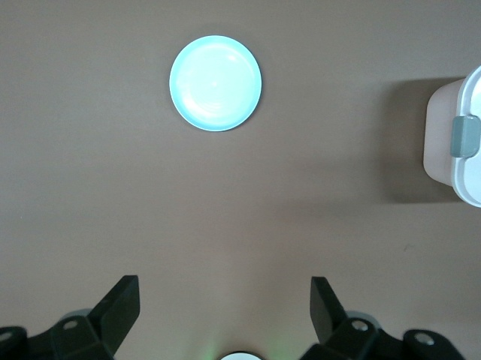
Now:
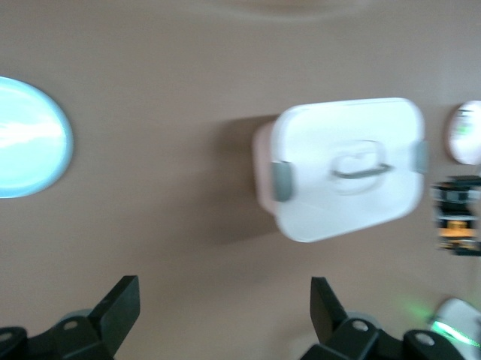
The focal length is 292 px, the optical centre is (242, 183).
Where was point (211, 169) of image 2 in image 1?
[377, 128]
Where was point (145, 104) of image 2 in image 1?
[324, 61]
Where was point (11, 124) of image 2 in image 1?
[221, 74]
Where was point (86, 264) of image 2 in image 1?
[255, 198]
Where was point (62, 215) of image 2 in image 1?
[243, 153]
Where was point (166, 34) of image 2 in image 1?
out of view
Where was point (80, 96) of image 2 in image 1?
[272, 52]
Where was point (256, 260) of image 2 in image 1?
[409, 229]
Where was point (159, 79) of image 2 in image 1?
[341, 37]
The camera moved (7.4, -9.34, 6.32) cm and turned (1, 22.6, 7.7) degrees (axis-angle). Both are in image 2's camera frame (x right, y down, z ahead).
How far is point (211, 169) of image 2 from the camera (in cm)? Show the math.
Same point in image 1: (377, 128)
Lens distortion: small
Corrected for the turn = (377, 128) rotated by (-1, -22.6, -7.7) degrees = (246, 129)
Disparity in y = 129 - 169 = -40 px
Pixels from centre = 129 - 183 = -54 px
Depth = (focal length · move down - pixels from centre · move ahead) / disparity = (292 · (-9.34) - (-54) · 6.32) / (-40) = (-2727.28 - (-341.28)) / (-40) = -2386 / (-40) = 59.6 cm
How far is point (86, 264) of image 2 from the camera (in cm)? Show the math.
Same point in image 1: (255, 198)
Lens distortion: small
Corrected for the turn = (255, 198) rotated by (-1, -22.6, -7.7) degrees = (138, 210)
Disparity in y = 210 - 264 = -54 px
Pixels from centre = 210 - 183 = 27 px
Depth = (focal length · move down - pixels from centre · move ahead) / disparity = (292 · (-9.34) - 27 · 6.32) / (-54) = (-2727.28 - 170.64) / (-54) = -2897.92 / (-54) = 53.7 cm
